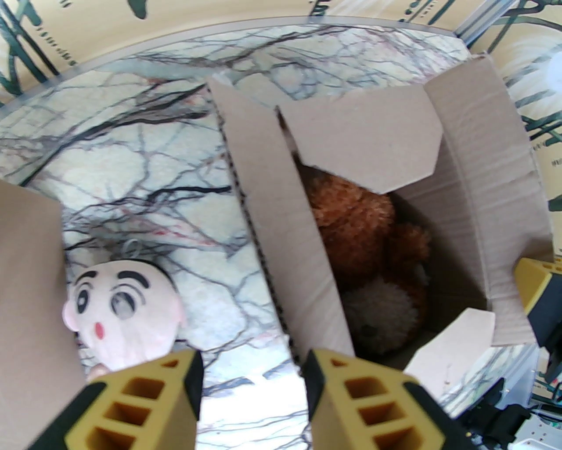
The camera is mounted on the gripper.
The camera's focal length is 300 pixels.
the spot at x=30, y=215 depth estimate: 219 mm
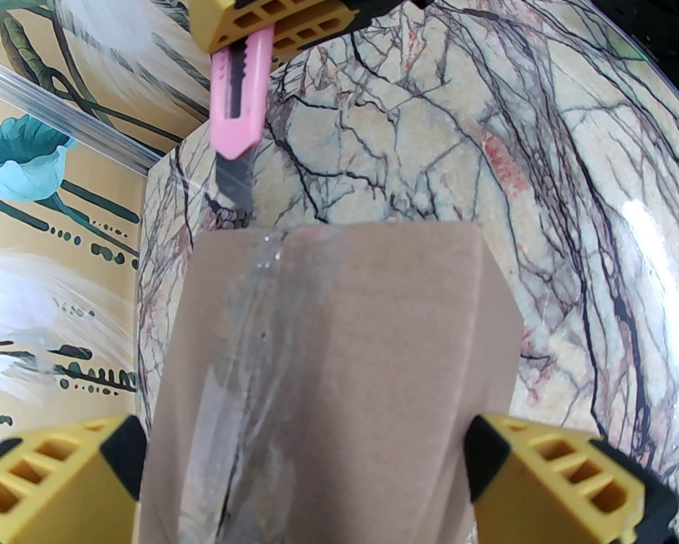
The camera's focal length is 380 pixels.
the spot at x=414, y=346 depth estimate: 94 mm
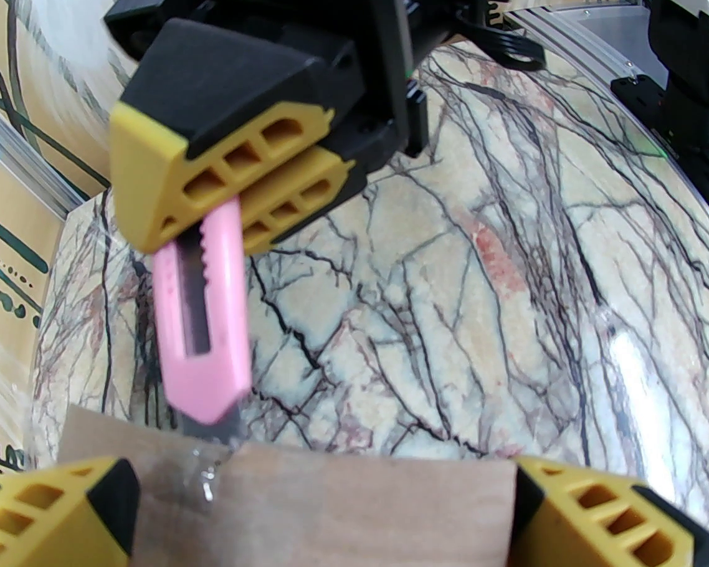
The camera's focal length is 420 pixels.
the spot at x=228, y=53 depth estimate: 86 mm
